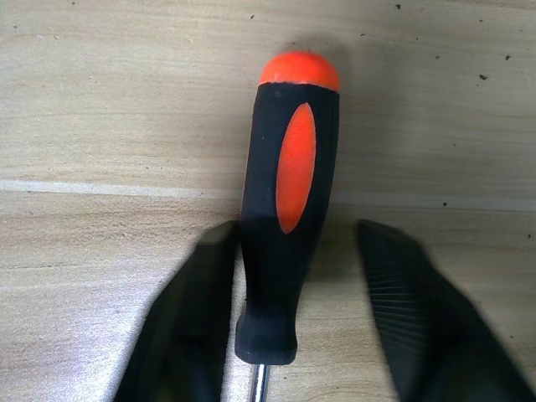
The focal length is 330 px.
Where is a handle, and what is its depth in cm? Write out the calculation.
Position in the image: (288, 201)
Opposite edges: (266, 363), (304, 53)
Apparent size = √((304 - 266)² + (363 - 53)²) = 312 px
Physical size ≈ 9.0 cm
Depth = focal length · physical size / apparent size = 330 · 9.0 / 312 = 9.5 cm
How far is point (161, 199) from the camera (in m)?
0.10
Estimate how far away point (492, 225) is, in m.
0.11
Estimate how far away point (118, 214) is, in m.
0.10
